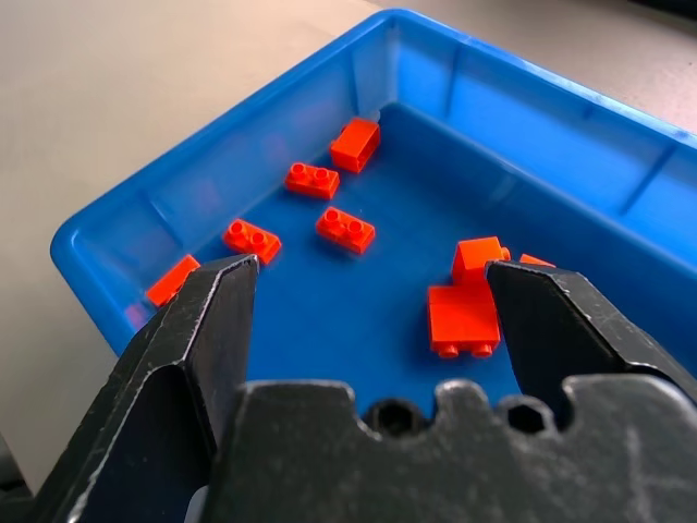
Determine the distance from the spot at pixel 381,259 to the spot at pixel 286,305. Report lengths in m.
Roughly 0.058 m.

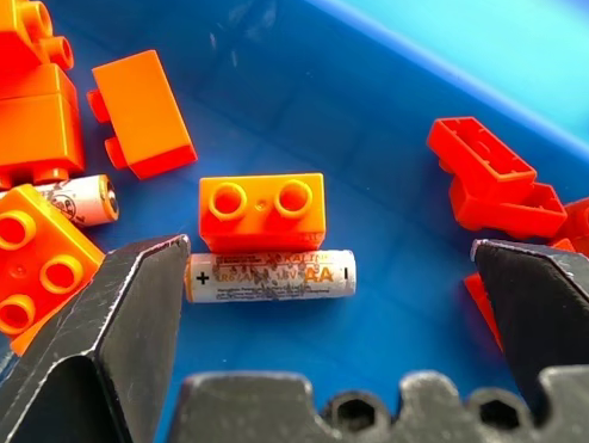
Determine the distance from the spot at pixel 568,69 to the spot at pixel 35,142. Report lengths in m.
Roughly 0.157 m.

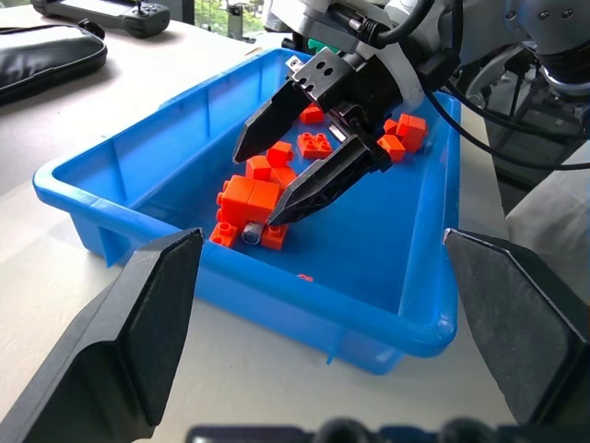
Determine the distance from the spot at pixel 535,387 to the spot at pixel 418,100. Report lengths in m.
Roughly 0.200 m.

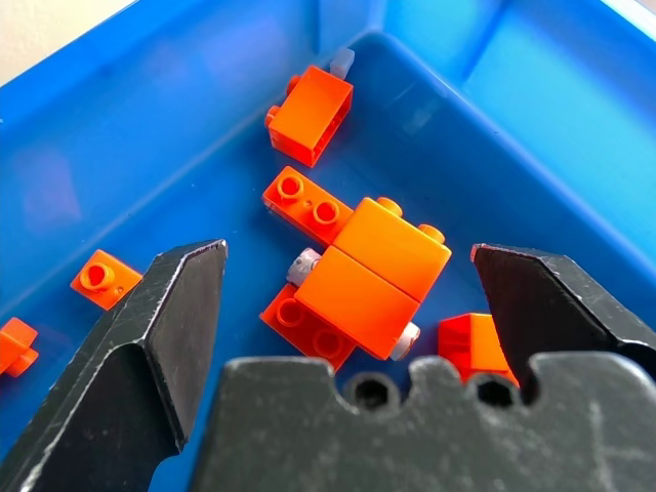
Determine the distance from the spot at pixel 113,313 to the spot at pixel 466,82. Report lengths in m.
Roughly 0.148 m.

